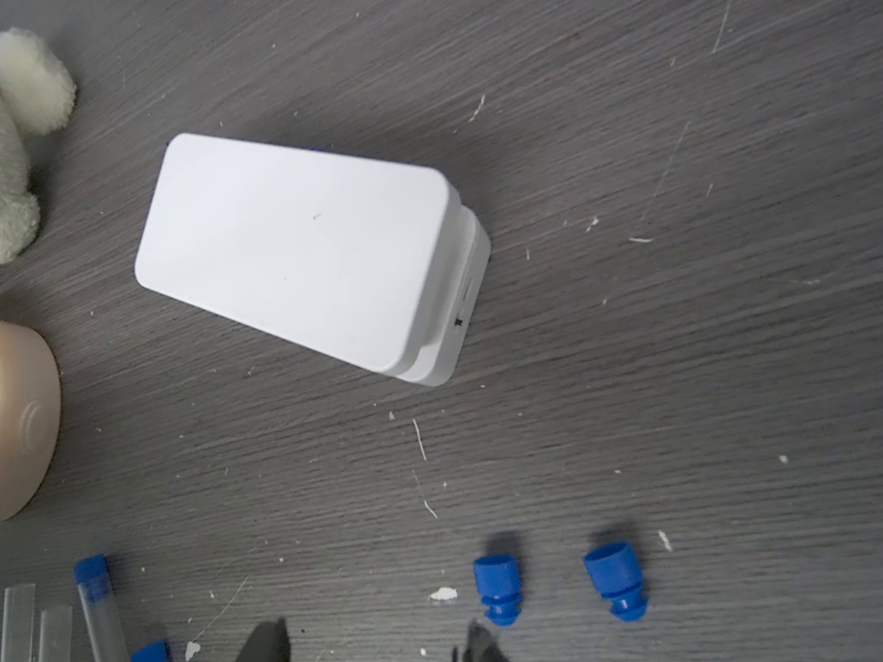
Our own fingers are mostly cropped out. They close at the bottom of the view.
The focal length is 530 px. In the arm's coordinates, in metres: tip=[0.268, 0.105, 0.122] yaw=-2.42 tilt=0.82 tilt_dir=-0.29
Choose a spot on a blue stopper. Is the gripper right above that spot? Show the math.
Blue stopper: pixel (615, 571)
Spot straight below the gripper: (546, 557)
Error right in the picture ≈ 0.025 m
Error up in the picture ≈ 0.000 m
Picture right, in the arm's axes = (cos(yaw), sin(yaw)) = (cos(-2.42), sin(-2.42)) = (-0.751, -0.661)
Picture up, in the arm's axes = (-sin(yaw), cos(yaw)) = (0.661, -0.751)
Move = error right · picture right + error up · picture up = 0.025 · (-0.751, -0.661) + 0.000 · (0.661, -0.751) = (-0.019, -0.017) m
New position = tip + move = (0.268, 0.105) + (-0.019, -0.017) = (0.249, 0.088) m
Length of the move = √((-0.019)² + (-0.017)²) = 0.025 m
Lined up (within 0.02 m)? 0.025 ≥ 0.02, so no
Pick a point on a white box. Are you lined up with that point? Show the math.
White box: pixel (333, 252)
Spot straight below the gripper: (546, 557)
Error right in the picture ≈ -0.056 m
Error up in the picture ≈ 0.100 m
Picture right, in the arm's axes = (cos(yaw), sin(yaw)) = (cos(-2.42), sin(-2.42)) = (-0.751, -0.661)
Picture up, in the arm's axes = (-sin(yaw), cos(yaw)) = (0.661, -0.751)
Move = error right · picture right + error up · picture up = -0.056 · (-0.751, -0.661) + 0.100 · (0.661, -0.751) = (0.108, -0.038) m
New position = tip + move = (0.268, 0.105) + (0.108, -0.038) = (0.376, 0.067) m
Length of the move = √(0.108² + (-0.038)²) = 0.114 m
Lined up (within 0.02 m)? 0.114 ≥ 0.02, so no
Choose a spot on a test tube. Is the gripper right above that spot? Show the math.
Test tube: pixel (151, 660)
Spot straight below the gripper: (546, 557)
Error right in the picture ≈ -0.190 m
Error up in the picture ≈ -0.058 m
Picture right, in the arm's axes = (cos(yaw), sin(yaw)) = (cos(-2.42), sin(-2.42)) = (-0.751, -0.661)
Picture up, in the arm's axes = (-sin(yaw), cos(yaw)) = (0.661, -0.751)
Move = error right · picture right + error up · picture up = -0.190 · (-0.751, -0.661) + (-0.058) · (0.661, -0.751) = (0.104, 0.169) m
New position = tip + move = (0.268, 0.105) + (0.104, 0.169) = (0.372, 0.274) m
Length of the move = √(0.104² + 0.169²) = 0.198 m
Lined up (within 0.02 m)? 0.198 ≥ 0.02, so no
